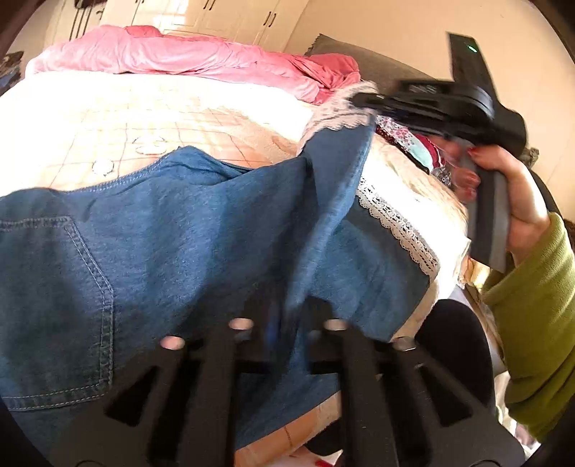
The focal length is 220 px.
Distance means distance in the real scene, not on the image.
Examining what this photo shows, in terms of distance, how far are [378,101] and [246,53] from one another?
2.687 ft

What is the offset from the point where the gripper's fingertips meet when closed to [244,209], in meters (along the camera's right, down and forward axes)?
(-0.033, -0.051, 0.042)

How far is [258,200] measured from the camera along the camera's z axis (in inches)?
7.11

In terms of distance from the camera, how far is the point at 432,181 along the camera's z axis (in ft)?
2.60

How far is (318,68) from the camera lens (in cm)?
96.0

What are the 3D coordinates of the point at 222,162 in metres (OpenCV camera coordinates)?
(-0.068, -0.071, 0.220)

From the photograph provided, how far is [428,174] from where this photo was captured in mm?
857

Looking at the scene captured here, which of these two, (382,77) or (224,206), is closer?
(224,206)

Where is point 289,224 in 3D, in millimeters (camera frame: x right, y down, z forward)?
(1, -4, 166)

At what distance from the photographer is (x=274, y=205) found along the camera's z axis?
17.8 cm

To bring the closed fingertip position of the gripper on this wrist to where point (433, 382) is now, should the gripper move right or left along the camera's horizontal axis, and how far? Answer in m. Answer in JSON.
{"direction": "right", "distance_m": 0.046}

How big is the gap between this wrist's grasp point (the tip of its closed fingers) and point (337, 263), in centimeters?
5.7

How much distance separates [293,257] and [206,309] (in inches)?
2.52

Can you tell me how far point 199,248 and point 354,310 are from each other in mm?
118

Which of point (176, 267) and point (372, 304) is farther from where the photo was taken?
point (372, 304)

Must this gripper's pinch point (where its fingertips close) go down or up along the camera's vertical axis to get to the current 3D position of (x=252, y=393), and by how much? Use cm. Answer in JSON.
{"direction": "down", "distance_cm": 5.4}

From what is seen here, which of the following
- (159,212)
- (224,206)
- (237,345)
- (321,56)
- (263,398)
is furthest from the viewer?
(321,56)

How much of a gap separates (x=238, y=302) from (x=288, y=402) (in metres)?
0.07

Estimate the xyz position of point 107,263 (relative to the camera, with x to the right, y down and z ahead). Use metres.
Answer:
(-0.113, 0.021, 0.104)

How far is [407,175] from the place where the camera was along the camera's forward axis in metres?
0.63

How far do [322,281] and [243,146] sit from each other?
250 millimetres

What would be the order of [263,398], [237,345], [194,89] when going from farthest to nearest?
[194,89]
[263,398]
[237,345]

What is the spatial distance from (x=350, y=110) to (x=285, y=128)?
0.866 ft

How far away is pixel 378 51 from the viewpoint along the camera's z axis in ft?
4.45

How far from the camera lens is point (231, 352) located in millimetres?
63

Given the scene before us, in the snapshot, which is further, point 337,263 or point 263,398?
point 337,263

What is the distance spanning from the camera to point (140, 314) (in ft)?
0.33
